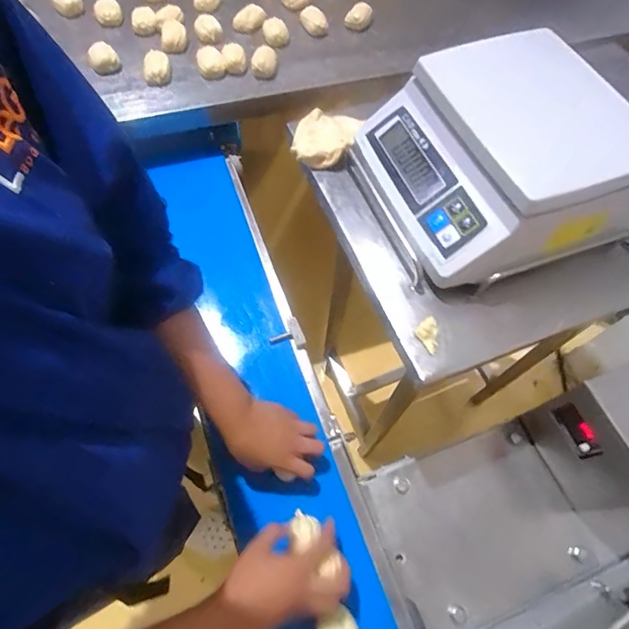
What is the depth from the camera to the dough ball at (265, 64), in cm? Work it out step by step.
Opposite edges: (264, 44), (264, 80)
Real size across the line of sight ≈ 6.2 cm
Size in the image = 80 - 44 = 36 px
Focal length ≈ 440 px
Distance = focal length * real size / size in the image = 440 * 6.2 / 36 = 75.8 cm
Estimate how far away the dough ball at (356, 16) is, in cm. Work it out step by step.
Opposite edges: (359, 1), (359, 32)
Real size across the line of sight ≈ 5.8 cm
Size in the image = 32 - 1 = 31 px
Distance = focal length * real size / size in the image = 440 * 5.8 / 31 = 82.3 cm
